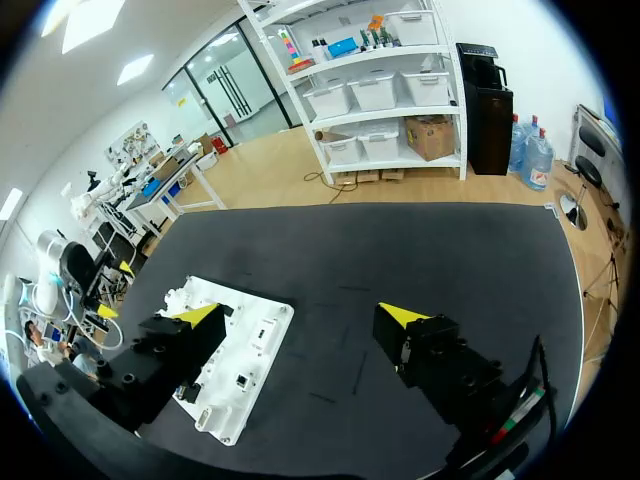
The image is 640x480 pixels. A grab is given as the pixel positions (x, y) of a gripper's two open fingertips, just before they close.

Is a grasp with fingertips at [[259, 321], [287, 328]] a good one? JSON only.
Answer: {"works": true}

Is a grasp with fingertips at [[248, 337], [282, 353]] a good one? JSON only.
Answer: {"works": true}

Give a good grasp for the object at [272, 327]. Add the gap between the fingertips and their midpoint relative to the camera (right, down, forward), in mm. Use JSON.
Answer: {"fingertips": [[267, 312], [268, 366]], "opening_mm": 86, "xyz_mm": [-59, 149, 274]}

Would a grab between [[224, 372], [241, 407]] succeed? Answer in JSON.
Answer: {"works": false, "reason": "misses"}

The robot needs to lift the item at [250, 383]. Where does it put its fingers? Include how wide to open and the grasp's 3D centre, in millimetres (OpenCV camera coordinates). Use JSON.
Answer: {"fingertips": [[242, 368], [252, 398]], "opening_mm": 49, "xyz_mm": [-86, 208, 233]}

